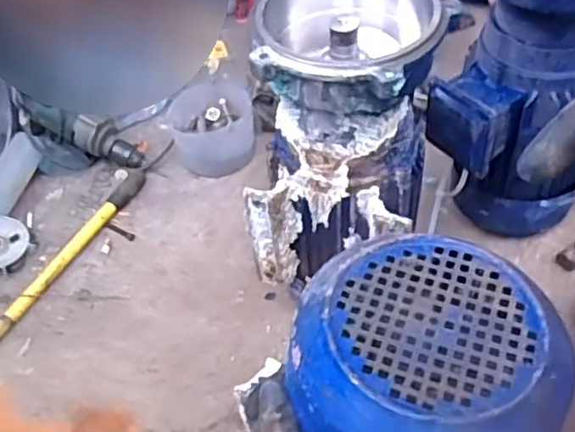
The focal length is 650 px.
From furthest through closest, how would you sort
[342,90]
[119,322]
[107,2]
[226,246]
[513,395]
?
[107,2] → [226,246] → [119,322] → [342,90] → [513,395]

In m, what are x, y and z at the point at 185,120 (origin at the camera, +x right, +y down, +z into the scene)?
(-0.188, -0.175, 1.202)

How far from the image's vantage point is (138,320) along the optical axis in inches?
38.20

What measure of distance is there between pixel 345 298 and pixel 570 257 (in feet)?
2.11

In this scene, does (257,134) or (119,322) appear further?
(257,134)

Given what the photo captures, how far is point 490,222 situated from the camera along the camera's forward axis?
100.0 centimetres

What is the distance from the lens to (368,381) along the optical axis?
1.287ft

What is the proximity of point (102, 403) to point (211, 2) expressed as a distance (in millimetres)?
1026

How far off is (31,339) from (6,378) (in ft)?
0.21

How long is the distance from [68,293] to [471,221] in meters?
0.64

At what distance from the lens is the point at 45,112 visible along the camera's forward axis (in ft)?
3.82

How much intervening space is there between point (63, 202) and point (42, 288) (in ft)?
0.67

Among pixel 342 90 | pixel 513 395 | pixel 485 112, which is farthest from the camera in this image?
pixel 485 112

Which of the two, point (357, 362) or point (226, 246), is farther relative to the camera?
point (226, 246)

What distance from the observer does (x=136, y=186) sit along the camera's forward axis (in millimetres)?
1155

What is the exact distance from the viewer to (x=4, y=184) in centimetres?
111.5

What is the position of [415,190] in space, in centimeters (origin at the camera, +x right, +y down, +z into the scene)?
(14.7, -2.9, 75.1)

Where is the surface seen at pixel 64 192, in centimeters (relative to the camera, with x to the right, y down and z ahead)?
(-40.4, -4.3, 117.3)

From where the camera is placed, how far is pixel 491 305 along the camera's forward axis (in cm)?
42.9

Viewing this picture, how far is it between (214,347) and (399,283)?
0.54m

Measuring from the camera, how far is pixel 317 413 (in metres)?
0.40

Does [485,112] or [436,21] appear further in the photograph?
[485,112]

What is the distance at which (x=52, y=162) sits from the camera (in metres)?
1.18
